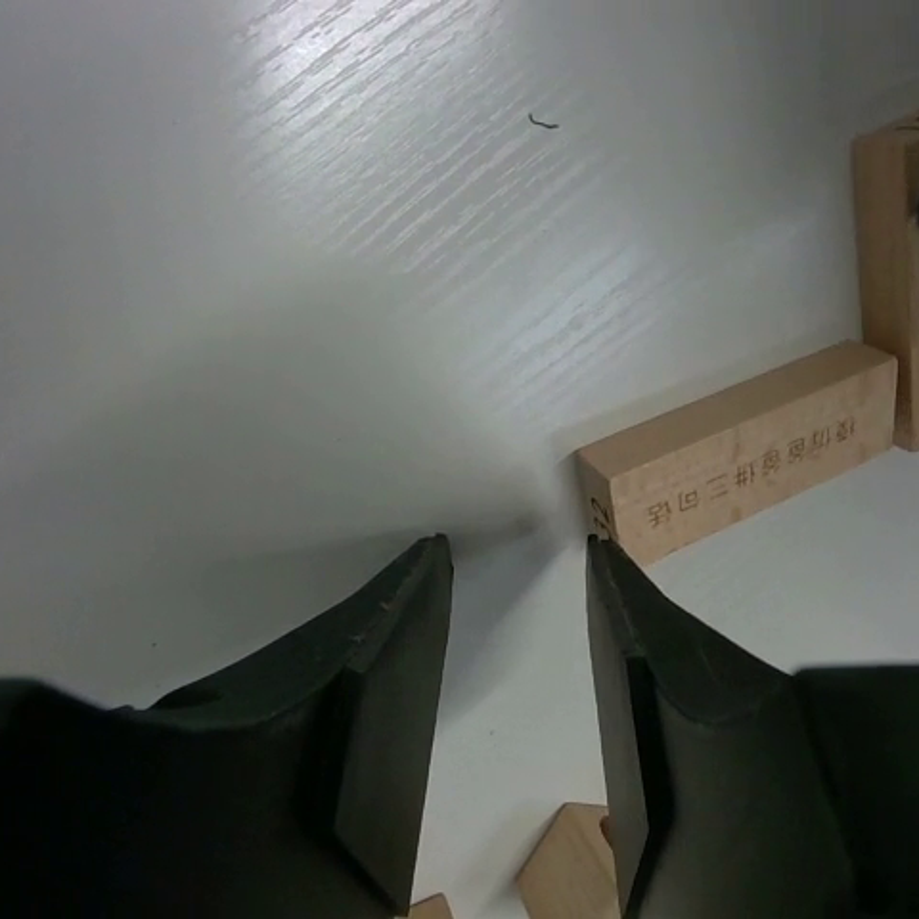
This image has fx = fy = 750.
Q1. Moving the pale block located at (717, 460) the least distance sideways to touch a side border, which border, left or right, would it touch?
A1. right

Q2. Which way do you tap the small reddish-brown block located at (567, 879), left or right in this view, to open the gap between it and the pale block located at (717, 460)?
A2. left

Q3. If a level laser beam moves downward across the image from its top, which of the small reddish-brown block located at (567, 879) or the pale block located at (717, 460) does it cross first?
A3. the pale block

